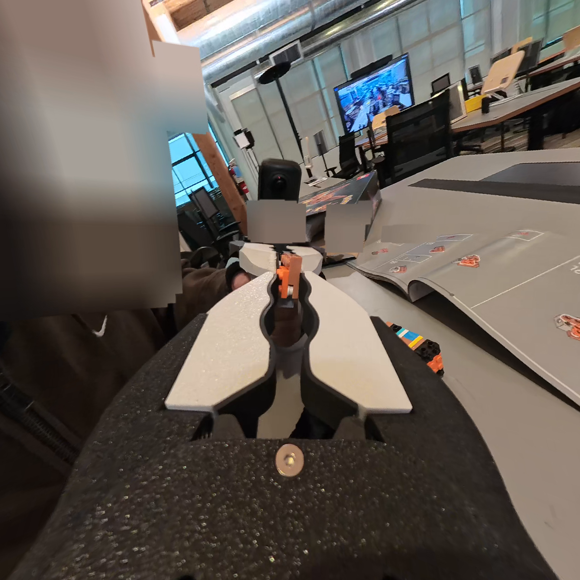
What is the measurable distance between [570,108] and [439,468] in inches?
181.51

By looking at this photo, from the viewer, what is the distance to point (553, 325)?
0.581ft

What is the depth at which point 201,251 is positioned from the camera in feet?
1.80

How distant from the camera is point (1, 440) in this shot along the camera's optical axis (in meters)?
0.15

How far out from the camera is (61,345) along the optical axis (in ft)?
0.68

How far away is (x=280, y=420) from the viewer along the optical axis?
222 millimetres

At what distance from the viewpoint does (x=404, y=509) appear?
0.04 meters

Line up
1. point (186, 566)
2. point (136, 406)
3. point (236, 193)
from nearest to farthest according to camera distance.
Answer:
point (186, 566) → point (136, 406) → point (236, 193)

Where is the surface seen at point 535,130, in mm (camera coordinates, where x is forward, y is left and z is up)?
(1779, -1795, 1170)

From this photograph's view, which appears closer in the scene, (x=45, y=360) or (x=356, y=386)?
(x=356, y=386)

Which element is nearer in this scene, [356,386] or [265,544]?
[265,544]

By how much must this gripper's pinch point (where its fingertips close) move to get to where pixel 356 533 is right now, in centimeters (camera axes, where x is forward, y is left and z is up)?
(-10.3, -1.2, -4.9)

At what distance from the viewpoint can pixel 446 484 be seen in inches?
1.86

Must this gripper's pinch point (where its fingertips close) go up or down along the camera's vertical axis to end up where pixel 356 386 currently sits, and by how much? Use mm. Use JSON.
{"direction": "down", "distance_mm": 36}

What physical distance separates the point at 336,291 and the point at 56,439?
0.745ft

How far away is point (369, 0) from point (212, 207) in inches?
212.34

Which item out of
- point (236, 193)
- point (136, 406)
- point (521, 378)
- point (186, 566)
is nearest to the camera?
point (186, 566)

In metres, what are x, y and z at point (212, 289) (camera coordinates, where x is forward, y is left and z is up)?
(0.345, 0.110, 0.001)

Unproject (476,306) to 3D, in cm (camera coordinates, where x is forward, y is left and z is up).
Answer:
(20.2, -15.5, -1.4)

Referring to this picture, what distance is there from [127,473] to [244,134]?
562.8cm

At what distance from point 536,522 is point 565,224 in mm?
326

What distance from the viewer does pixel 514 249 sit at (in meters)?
0.23

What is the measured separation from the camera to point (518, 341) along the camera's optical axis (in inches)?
6.94

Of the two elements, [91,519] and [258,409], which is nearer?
[91,519]

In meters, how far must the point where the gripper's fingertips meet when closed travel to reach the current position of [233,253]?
0.09

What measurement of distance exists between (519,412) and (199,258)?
542mm

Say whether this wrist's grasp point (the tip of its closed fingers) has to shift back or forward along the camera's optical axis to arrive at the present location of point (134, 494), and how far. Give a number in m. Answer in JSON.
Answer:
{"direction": "back", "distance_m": 0.100}
